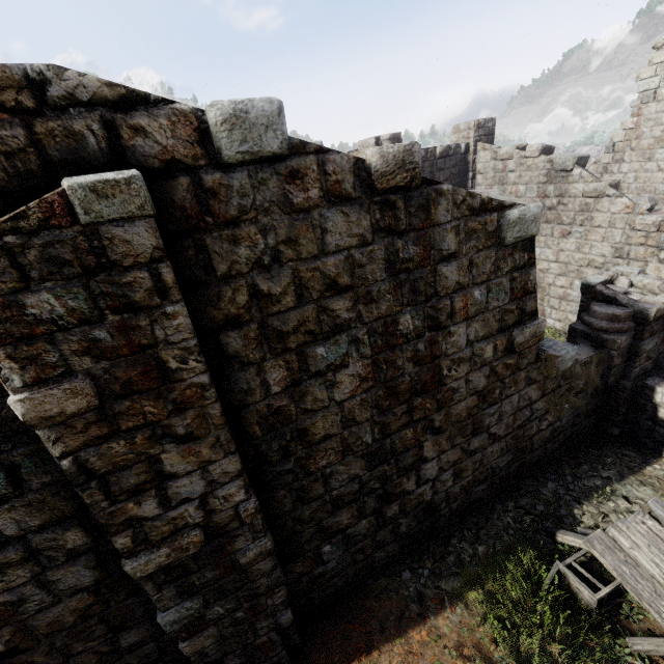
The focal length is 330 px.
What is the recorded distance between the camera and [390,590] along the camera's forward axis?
18.9 feet

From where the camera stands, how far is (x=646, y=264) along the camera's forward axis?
10.5 metres

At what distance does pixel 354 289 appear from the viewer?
12.5ft

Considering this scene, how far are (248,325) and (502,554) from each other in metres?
6.21

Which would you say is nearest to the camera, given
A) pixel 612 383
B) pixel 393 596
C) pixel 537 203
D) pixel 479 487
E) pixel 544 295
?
pixel 537 203

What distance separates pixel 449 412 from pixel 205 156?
481 centimetres

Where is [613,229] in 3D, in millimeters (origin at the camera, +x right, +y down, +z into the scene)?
(9353, -3393, 11023)

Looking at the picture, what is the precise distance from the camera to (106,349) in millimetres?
2539

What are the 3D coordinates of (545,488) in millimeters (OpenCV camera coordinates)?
(4548, 3331, 7082)

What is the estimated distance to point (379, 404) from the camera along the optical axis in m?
4.61

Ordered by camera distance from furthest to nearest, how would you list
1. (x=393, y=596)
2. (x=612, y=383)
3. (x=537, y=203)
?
(x=612, y=383), (x=393, y=596), (x=537, y=203)

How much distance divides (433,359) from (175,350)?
3427 millimetres

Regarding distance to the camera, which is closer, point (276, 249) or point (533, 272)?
point (276, 249)

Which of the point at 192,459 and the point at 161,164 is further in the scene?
the point at 192,459

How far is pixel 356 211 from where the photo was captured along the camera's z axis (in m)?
3.49

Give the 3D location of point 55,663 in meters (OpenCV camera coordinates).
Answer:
(-3.14, 3.76, 3.77)

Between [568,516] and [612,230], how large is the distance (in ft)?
31.5

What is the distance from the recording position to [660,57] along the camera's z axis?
12344 mm

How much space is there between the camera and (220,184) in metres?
2.86

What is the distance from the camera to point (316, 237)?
340 centimetres

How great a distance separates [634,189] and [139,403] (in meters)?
19.7

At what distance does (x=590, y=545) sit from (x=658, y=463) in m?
3.75

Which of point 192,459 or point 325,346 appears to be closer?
point 192,459
